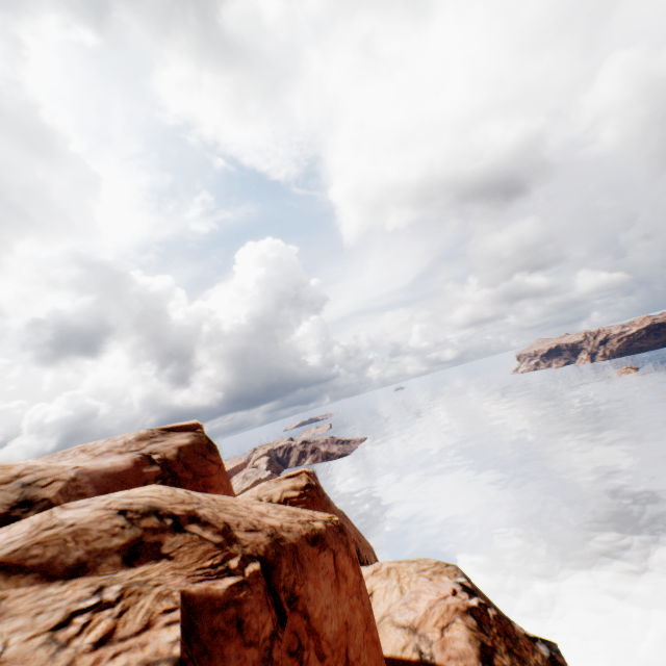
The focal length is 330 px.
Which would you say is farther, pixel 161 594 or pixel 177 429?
pixel 177 429

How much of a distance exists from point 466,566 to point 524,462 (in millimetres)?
36230

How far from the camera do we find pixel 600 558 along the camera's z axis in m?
38.3

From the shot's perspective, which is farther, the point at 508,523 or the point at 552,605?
the point at 508,523

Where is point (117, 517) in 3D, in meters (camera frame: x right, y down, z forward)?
(-6.10, 5.22, 9.41)

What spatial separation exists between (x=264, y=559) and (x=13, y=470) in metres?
10.6

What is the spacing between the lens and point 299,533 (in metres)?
12.9

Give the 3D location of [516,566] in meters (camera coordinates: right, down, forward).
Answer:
(22.68, 28.85, 41.12)

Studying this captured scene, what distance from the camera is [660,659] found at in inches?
1030

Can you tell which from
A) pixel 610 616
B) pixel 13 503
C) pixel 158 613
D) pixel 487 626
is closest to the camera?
pixel 158 613

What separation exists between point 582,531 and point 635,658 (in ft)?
62.5

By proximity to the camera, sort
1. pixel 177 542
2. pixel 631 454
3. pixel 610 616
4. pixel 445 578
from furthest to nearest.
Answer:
pixel 631 454
pixel 610 616
pixel 445 578
pixel 177 542

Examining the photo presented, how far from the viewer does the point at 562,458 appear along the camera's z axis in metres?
67.7

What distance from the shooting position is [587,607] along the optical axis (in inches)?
1284

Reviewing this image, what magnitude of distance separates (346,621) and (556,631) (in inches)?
1284

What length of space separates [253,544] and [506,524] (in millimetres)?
53956

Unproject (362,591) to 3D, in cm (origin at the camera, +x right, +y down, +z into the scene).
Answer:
(129, 1122, 1445)

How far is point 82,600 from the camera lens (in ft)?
22.7

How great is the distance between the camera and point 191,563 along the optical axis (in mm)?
8922

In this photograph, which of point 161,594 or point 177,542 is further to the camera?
point 177,542

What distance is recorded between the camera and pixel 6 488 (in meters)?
11.6

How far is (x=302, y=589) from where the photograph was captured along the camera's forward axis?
1104 cm

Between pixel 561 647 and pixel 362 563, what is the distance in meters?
18.9
